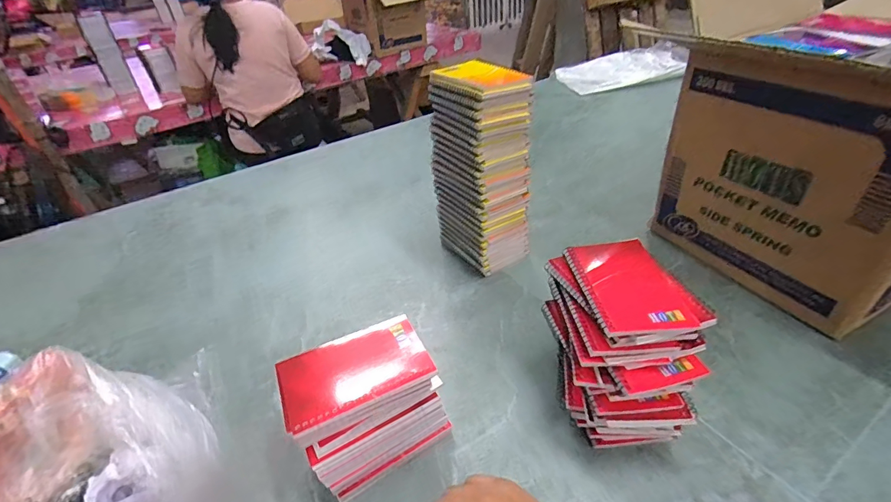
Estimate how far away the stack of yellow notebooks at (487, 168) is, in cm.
64.5
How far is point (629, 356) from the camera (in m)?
0.383
